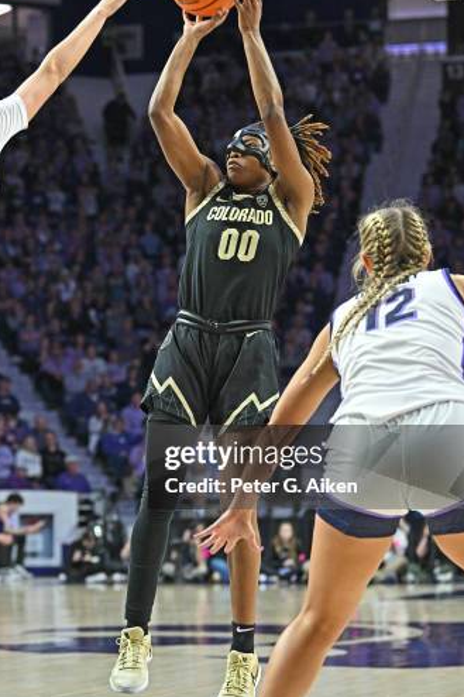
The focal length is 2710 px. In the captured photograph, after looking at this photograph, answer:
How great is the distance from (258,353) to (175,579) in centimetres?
2267

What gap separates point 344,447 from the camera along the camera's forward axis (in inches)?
343

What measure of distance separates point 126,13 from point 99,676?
40.6 m

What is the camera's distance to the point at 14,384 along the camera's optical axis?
4249 cm

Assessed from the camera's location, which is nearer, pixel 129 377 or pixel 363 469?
pixel 363 469

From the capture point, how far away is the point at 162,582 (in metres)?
34.2

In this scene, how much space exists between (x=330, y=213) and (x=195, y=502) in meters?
15.0

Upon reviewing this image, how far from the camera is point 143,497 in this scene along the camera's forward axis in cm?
1157

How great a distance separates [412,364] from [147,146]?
4111 cm

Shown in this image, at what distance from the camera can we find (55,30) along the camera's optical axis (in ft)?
181

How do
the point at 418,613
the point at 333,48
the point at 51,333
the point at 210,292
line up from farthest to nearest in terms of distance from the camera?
1. the point at 333,48
2. the point at 51,333
3. the point at 418,613
4. the point at 210,292

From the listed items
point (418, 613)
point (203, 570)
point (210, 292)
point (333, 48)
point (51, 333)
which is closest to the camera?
point (210, 292)

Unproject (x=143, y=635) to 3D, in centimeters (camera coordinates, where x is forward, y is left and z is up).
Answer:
(1133, 37, -120)

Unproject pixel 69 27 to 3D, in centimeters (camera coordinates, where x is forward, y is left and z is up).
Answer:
(5534, 331, 655)

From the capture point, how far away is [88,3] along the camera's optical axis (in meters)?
55.1

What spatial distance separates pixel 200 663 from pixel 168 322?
2569 cm

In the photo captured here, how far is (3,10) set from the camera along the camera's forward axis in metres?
54.0

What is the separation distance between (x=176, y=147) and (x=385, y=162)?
37.3 metres

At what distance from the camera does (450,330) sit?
8.80 m

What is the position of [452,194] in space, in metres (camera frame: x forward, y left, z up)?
(44.60, -3.62, 2.54)

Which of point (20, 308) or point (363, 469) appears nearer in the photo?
point (363, 469)

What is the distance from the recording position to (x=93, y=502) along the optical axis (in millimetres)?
36274

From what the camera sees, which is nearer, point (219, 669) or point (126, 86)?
point (219, 669)
